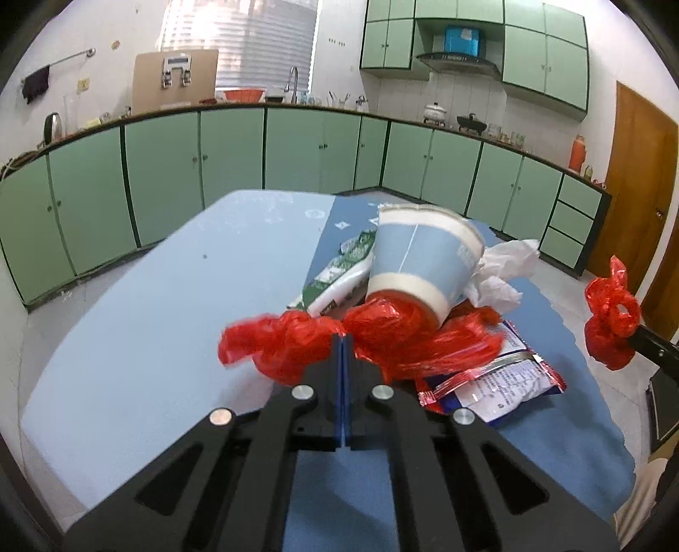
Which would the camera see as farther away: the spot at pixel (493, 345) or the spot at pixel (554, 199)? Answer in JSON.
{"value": "spot at pixel (554, 199)"}
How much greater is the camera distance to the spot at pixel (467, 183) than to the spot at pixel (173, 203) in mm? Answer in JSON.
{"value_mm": 775}
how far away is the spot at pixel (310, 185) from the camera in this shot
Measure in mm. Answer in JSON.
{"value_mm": 1900}
